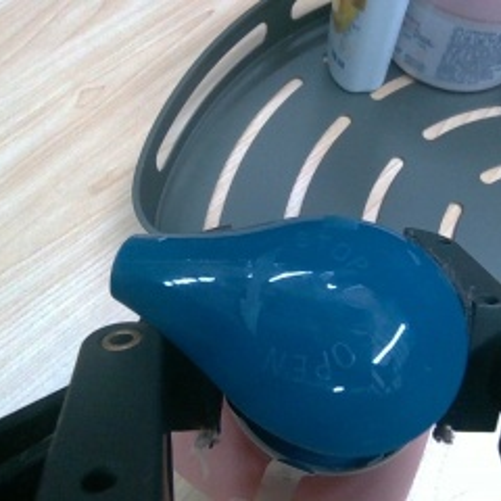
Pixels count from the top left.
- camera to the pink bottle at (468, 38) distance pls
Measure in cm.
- 23.7 cm.
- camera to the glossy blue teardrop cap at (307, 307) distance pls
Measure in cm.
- 7.1 cm.
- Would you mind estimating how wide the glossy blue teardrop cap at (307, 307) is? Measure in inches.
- 1.8 in.
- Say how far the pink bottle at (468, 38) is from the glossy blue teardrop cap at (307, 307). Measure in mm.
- 228 mm.
